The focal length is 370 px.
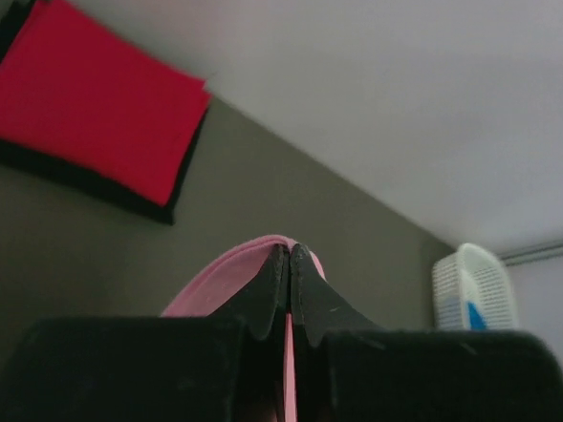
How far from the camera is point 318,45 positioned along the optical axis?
0.542 meters

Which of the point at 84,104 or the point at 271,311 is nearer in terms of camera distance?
the point at 271,311

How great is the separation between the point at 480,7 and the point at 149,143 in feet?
1.511

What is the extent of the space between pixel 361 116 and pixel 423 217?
0.364 m

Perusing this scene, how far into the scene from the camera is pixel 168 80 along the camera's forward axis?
54.9 centimetres

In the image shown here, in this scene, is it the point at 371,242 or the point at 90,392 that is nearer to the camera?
the point at 90,392

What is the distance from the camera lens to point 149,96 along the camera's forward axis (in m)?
0.525

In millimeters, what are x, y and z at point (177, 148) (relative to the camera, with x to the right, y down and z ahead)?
(-149, -90, 535)

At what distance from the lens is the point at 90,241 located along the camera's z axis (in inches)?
18.43

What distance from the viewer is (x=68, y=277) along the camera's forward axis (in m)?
0.441

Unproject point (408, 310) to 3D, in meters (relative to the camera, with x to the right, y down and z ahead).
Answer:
(0.273, 0.214, 0.796)

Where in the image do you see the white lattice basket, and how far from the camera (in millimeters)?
(461, 286), 797 millimeters

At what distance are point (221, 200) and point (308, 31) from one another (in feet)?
0.935

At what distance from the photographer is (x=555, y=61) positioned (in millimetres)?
494

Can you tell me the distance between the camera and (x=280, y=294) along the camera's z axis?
9.3 cm

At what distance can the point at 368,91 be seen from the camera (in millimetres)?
597

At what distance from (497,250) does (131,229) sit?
89.9 cm
